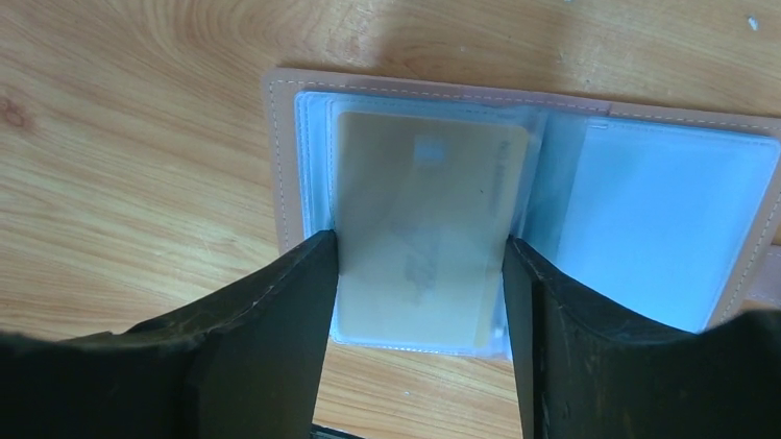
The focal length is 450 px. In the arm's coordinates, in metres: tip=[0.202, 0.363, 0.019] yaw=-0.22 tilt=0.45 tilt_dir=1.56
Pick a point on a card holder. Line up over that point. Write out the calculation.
Card holder: at (649, 187)
Where the gripper would land: (419, 243)
Offset right in the picture ~ 0.070 m
Offset up in the picture ~ 0.023 m
Picture right, in the arm's axes = (cos(yaw), sin(yaw)) = (cos(-0.22), sin(-0.22)) = (0.976, -0.218)
Picture up, in the arm's axes = (-sin(yaw), cos(yaw)) = (0.218, 0.976)
Move = offset right * picture right + offset up * picture up = 0.070 * (0.976, -0.218) + 0.023 * (0.218, 0.976) = (0.073, 0.007) m
New position = tip + move = (0.202, 0.363) + (0.073, 0.007) = (0.275, 0.370) m
Length of the move = sqrt(0.073**2 + 0.007**2) = 0.073 m
Lined up to begin with (within 0.02 m)? 0.073 >= 0.02, so no
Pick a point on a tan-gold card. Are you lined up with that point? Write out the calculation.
Tan-gold card: at (424, 192)
Where the gripper would land: (419, 243)
Offset right in the picture ~ 0.003 m
Offset up in the picture ~ 0.022 m
Picture right, in the arm's axes = (cos(yaw), sin(yaw)) = (cos(-0.22), sin(-0.22)) = (0.976, -0.218)
Picture up, in the arm's axes = (-sin(yaw), cos(yaw)) = (0.218, 0.976)
Move = offset right * picture right + offset up * picture up = 0.003 * (0.976, -0.218) + 0.022 * (0.218, 0.976) = (0.008, 0.021) m
New position = tip + move = (0.202, 0.363) + (0.008, 0.021) = (0.210, 0.384) m
Length of the move = sqrt(0.008**2 + 0.021**2) = 0.022 m
Lined up (within 0.02 m)? 0.022 >= 0.02, so no
